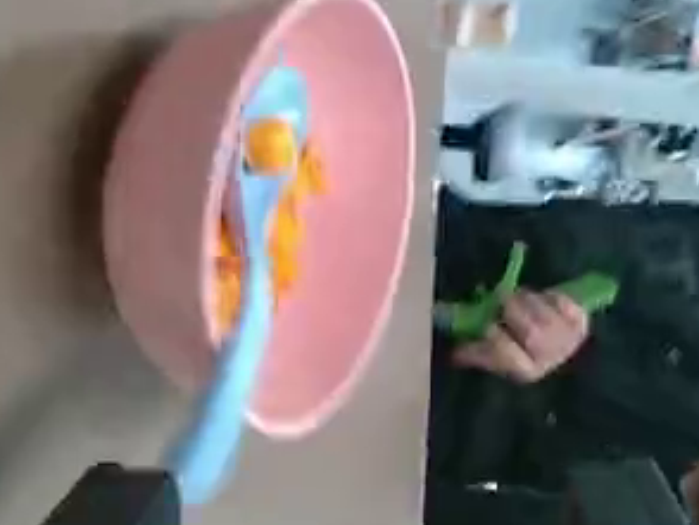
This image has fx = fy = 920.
Input: The surface at <146, 195>: more than 320 mm from the lens or not?
Output: No.
Input: Calculate the distance from the surface at <279, 3> to the surface at <82, 3>. [millimeters] Roughly is fine.
Output: 53
Input: What is the depth value of the light-blue plastic spoon at <255, 291>, in millimeters? Roughly is fine.
Output: 246
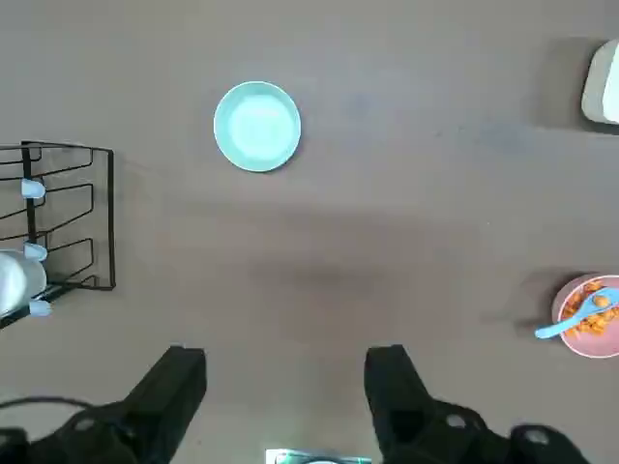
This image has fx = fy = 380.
Input: The blue spoon at <555, 330>: more than 200 mm from the lens or not?
Output: Yes.
Input: Calculate the distance from the blue spoon at <555, 330> to the surface at <78, 131>. [millimeters] Roughly is fine.
Output: 779
Input: What is the depth value of the surface at <414, 121>, in millimeters? Roughly is fine.
Output: 547
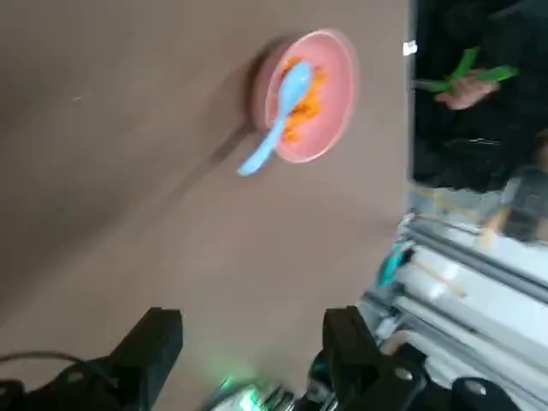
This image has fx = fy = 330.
Input: The blue spoon at <294, 87>: more than 850 mm from the lens or not?
Output: No.
Input: Calculate the distance from the surface at <423, 135> to the blue spoon at <294, 87>. [millimeters] Roughly is fine.
Output: 842
Input: What is the depth value of the surface at <69, 298>, in millimeters? Roughly is fine.
Output: 302
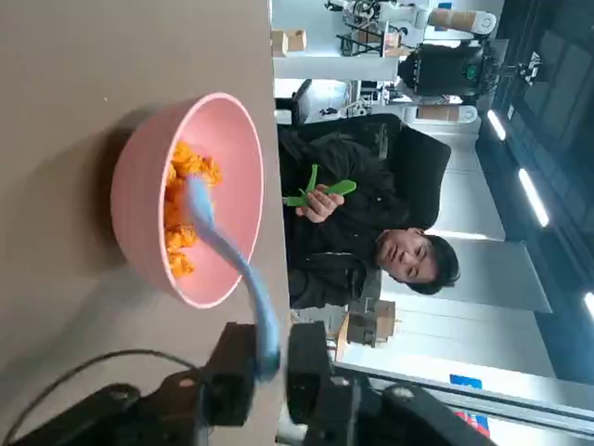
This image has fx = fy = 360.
Input: The popcorn at <182, 167>: more than 600 mm from the lens or not?
Output: No.
Input: Calculate the distance from the surface at <115, 300> to the popcorn at <182, 167>. [millimeters] Roughly is fine.
Output: 95
Input: What is the depth value of the surface at <299, 53>, in millimeters? Roughly is fine.
Output: 2112
